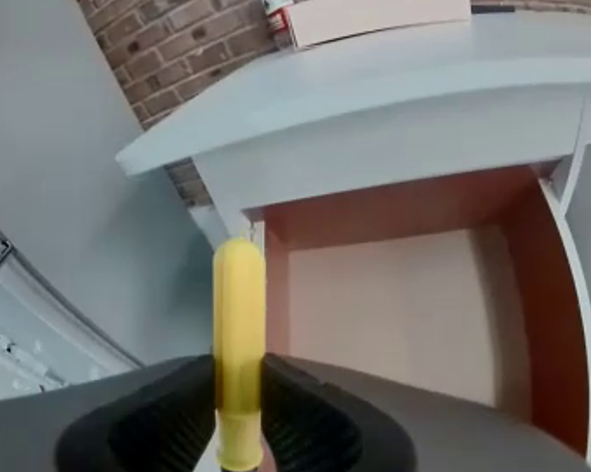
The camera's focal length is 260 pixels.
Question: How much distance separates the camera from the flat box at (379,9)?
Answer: Approx. 0.281 metres.

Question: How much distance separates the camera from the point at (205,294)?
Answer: Approx. 0.878 metres.

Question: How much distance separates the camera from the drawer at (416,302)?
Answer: Approx. 0.306 metres.

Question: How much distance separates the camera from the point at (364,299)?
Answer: Approx. 0.318 metres.

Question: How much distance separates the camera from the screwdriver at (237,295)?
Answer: Approx. 0.099 metres.

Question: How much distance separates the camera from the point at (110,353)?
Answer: Approx. 0.438 metres.

